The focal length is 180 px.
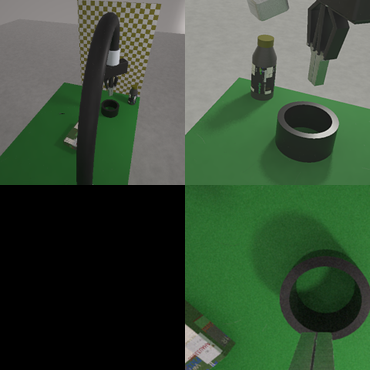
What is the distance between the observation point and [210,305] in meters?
0.275

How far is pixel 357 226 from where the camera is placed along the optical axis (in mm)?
195

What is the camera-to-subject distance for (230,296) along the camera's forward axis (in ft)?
0.863

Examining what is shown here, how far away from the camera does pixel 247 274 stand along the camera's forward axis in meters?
0.248

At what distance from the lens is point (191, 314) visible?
27.0 cm

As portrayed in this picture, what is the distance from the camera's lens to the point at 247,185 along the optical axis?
0.712ft
